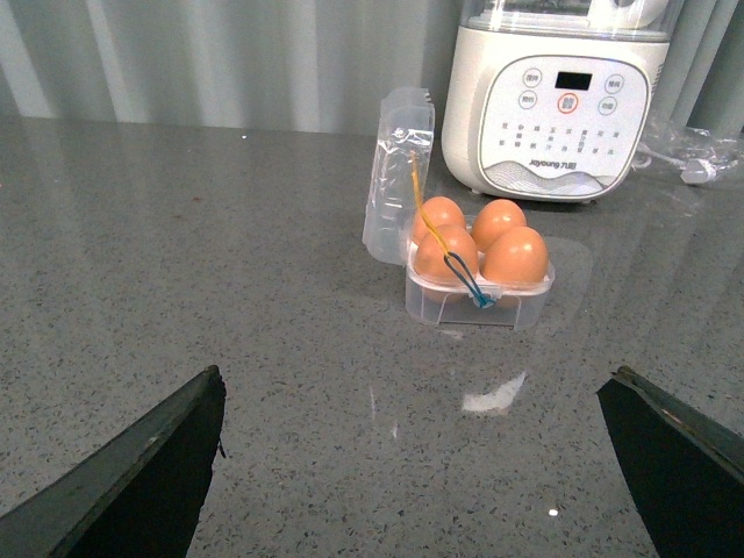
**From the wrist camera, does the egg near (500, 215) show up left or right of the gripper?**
Right, judging by the image.

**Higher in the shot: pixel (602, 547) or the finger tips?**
The finger tips are higher in the shot.

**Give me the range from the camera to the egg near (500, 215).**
338 mm or so.

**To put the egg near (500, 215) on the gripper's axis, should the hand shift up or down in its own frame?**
Move down.

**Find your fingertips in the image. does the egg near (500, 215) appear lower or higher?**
The egg near (500, 215) is higher in the image.

